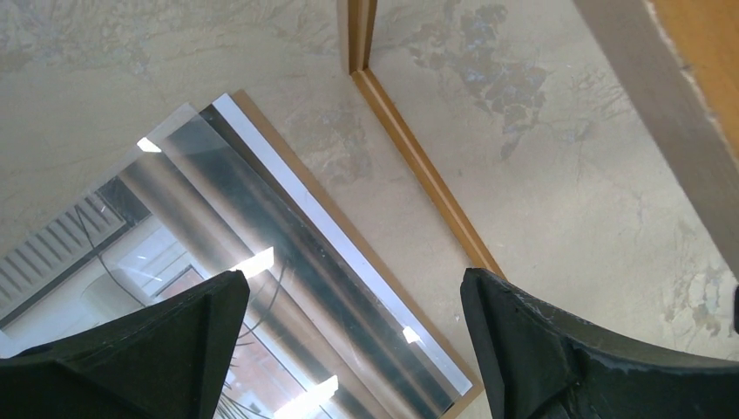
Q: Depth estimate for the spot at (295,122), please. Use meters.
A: 0.375 m
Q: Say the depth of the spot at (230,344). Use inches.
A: 5.2 in
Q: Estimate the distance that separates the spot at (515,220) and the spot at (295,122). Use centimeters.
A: 25.9 cm
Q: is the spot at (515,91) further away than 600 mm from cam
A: No
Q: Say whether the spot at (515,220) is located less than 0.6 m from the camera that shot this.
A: Yes
